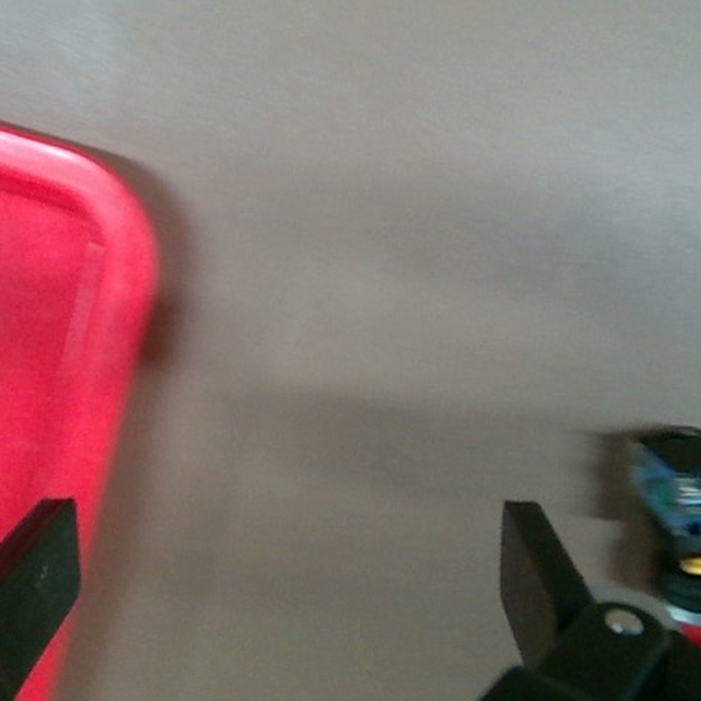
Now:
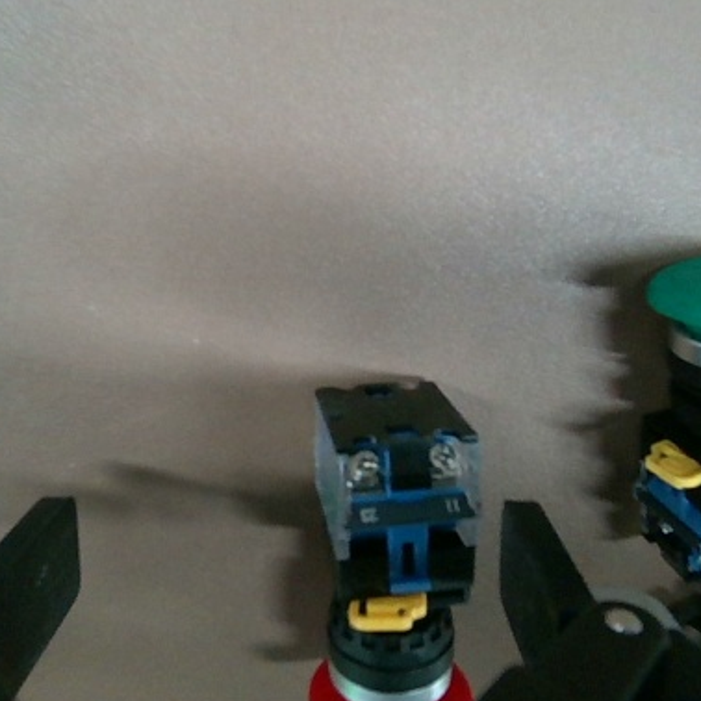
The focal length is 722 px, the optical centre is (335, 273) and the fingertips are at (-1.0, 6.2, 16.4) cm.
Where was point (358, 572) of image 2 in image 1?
[686, 542]
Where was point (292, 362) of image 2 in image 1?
[617, 422]
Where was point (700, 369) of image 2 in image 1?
out of view
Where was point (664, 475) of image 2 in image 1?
out of view
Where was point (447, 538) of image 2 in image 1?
out of view
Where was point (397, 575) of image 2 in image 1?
out of view
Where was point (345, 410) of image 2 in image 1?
[665, 451]
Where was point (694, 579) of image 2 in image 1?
out of view
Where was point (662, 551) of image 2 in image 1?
out of view
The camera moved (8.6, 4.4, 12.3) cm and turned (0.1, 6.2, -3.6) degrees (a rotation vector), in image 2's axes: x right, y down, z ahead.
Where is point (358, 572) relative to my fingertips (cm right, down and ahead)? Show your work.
Match in image 1: (686, 542)
Lens distortion: small
With the camera's turn undone = (686, 542) rotated by (-0.1, -6.2, 3.6) degrees = (578, 550)
Parallax in x = 578 - 358 = 220 px
Pixels from centre = 578 - 335 = 243 px
Depth = (focal length · move right - pixels from centre · move ahead) / parallax = (722 · 8.6 - 243 · 12.3) / 220 = (6209.2 - 2988.9) / 220 = 3220.3 / 220 = 14.6 cm
Right of the camera = (x - centre x) · depth / focal length = (358 - 335) · 14.6 / 722 = 0.5 cm
Down from the camera = (y - centre y) · depth / focal length = (572 - 273) · 14.6 / 722 = 6.0 cm
From the fingertips = (right, down, depth) - fingertips = (0.5, 6.0, 14.6) - (-1.0, 6.2, 16.4) = (1.5, -0.2, -1.8) cm
Between the fingers? yes
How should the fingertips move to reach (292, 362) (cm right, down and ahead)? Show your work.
Match in image 1: (617, 422)
Lens distortion: small
With the camera's turn undone = (617, 422) rotated by (-0.1, -6.2, 3.6) degrees = (521, 433)
Parallax in x = 521 - 292 = 229 px
Pixels from centre = 521 - 335 = 186 px
Depth = (focal length · move right - pixels from centre · move ahead) / parallax = (722 · 8.6 - 186 · 12.3) / 229 = (6209.2 - 2287.8) / 229 = 3921.4 / 229 = 17.1 cm
Right of the camera = (x - centre x) · depth / focal length = (292 - 335) · 17.1 / 722 = -1.0 cm
Down from the camera = (y - centre y) · depth / focal length = (362 - 273) · 17.1 / 722 = 2.1 cm
From the fingertips = (right, down, depth) - fingertips = (-1.0, 2.1, 17.1) - (-1.0, 6.2, 16.4) = (0.0, -4.1, 0.7) cm
Between the fingers? no
